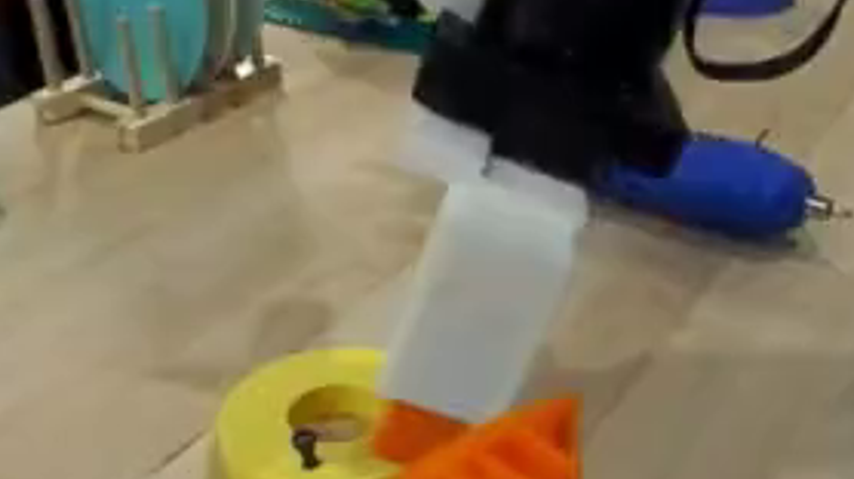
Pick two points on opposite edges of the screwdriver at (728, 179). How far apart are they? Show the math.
True span: about 4.7 cm
Edges: (715, 231), (739, 142)
Apparent span = sqrt((739 - 715)^2 + (231 - 142)^2) = 92 px
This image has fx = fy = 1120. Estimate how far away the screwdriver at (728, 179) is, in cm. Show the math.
Depth = focal length * true span / apparent span = 1120 * 4.7 / 92 = 57.2 cm
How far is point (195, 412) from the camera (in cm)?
45.1
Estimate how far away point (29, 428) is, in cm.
44.0
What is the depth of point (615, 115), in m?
0.267
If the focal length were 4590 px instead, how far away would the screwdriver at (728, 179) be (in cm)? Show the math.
Depth = focal length * true span / apparent span = 4590 * 4.7 / 92 = 234.5 cm
